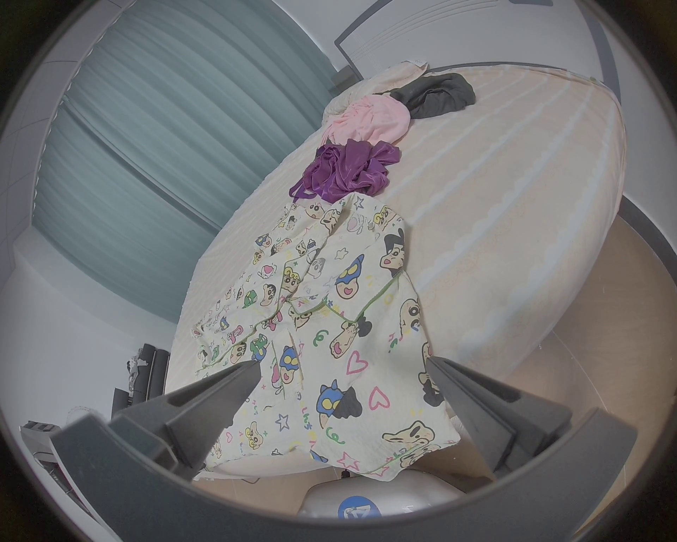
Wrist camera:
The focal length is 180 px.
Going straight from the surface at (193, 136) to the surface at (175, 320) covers 209.6 cm.
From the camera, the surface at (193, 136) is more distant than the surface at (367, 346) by 79.7 cm.
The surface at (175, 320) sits 180.7 cm from the camera.
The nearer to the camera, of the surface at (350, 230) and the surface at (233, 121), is the surface at (350, 230).
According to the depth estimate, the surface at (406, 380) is 14.0 cm from the camera.
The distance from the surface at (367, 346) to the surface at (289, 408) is 13.0 cm.
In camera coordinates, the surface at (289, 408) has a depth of 18.8 cm.
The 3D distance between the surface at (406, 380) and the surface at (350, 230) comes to 22.4 cm.
